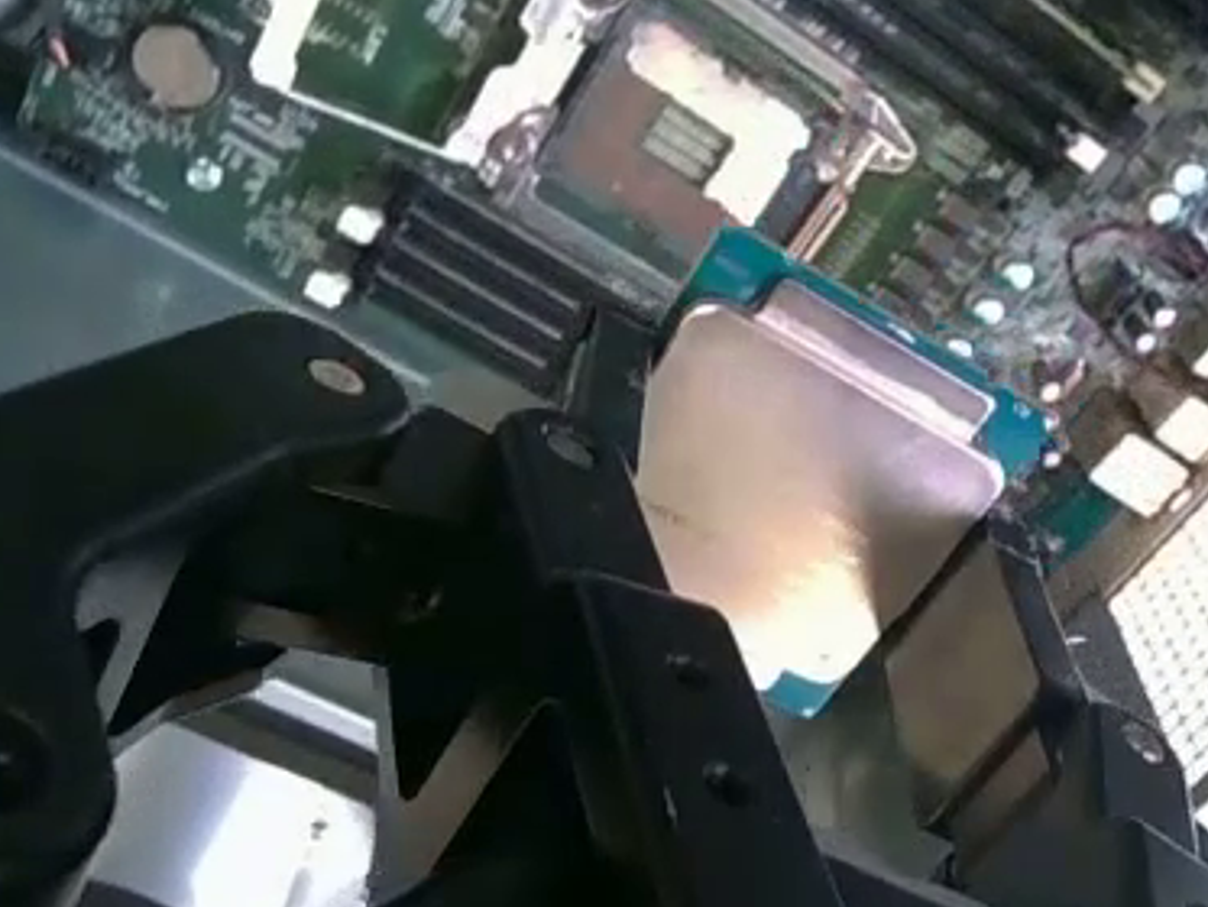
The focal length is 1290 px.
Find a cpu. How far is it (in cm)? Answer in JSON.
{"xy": [801, 506], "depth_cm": 13.9}
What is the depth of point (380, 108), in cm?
32.2
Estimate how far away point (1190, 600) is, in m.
0.329
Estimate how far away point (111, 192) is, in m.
0.332
